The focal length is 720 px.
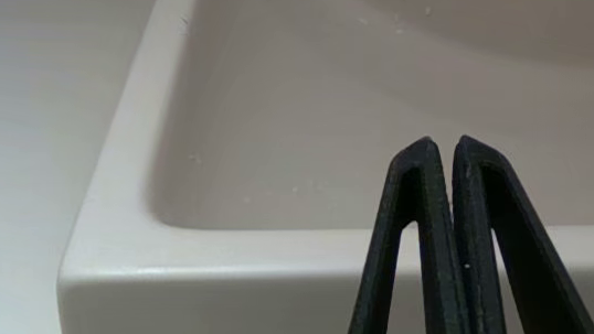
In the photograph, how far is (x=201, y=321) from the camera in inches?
6.91

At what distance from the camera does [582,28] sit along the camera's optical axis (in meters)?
0.47

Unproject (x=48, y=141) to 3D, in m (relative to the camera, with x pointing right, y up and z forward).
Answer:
(-0.101, 0.010, 0.310)

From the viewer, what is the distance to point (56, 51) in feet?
1.21

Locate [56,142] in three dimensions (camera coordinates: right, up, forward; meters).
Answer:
(-0.098, 0.010, 0.310)

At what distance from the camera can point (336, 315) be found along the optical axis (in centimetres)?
17.3

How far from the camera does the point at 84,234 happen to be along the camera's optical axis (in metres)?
0.18

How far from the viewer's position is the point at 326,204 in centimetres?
29.8

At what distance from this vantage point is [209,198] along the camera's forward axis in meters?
0.24

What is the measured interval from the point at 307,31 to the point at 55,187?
0.19m

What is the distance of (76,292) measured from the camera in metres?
0.17

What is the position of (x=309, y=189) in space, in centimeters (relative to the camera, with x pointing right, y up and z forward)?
(0.6, -1.0, 30.4)

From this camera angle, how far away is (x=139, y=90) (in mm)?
232

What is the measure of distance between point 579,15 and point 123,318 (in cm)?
39.7

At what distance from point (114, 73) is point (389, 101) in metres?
0.15
